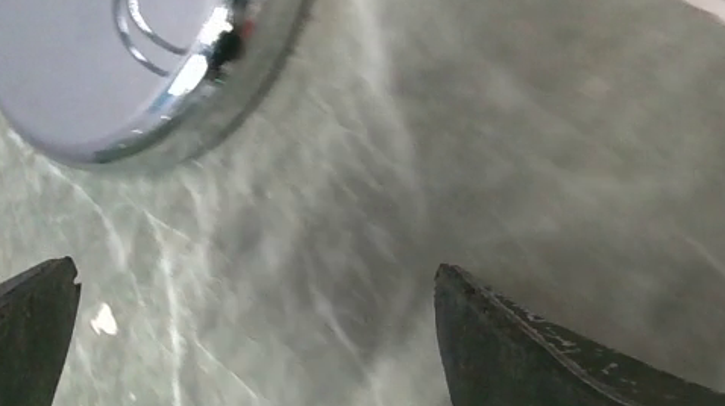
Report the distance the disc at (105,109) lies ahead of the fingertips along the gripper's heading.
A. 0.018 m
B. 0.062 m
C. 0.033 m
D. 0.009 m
B. 0.062 m
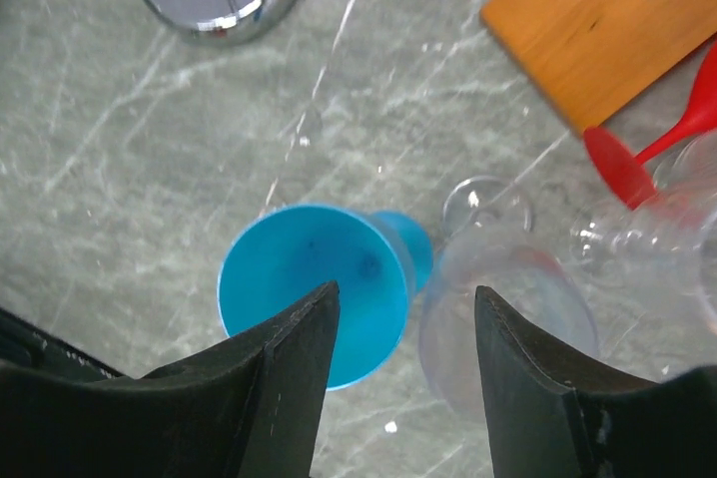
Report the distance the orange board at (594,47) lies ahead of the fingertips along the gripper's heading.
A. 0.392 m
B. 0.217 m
B. 0.217 m
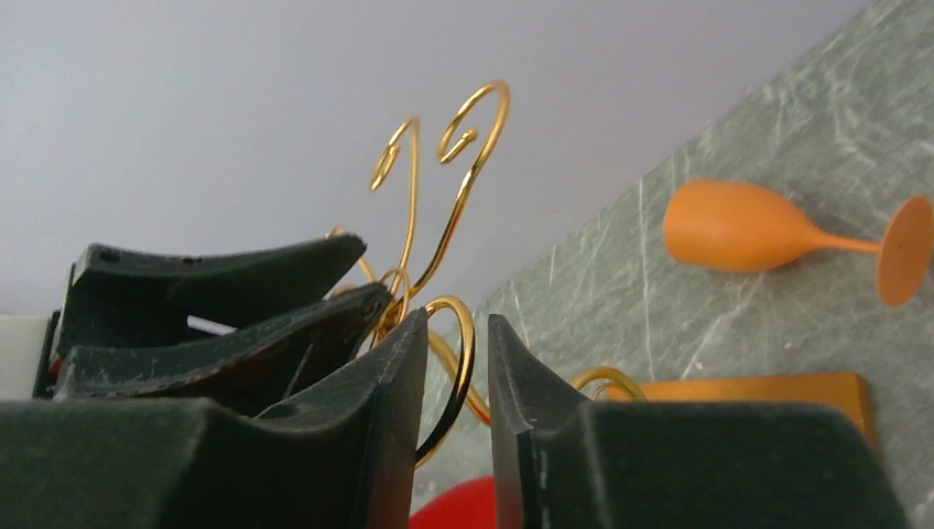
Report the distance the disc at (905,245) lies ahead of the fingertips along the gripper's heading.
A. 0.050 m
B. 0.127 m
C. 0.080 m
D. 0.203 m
B. 0.127 m
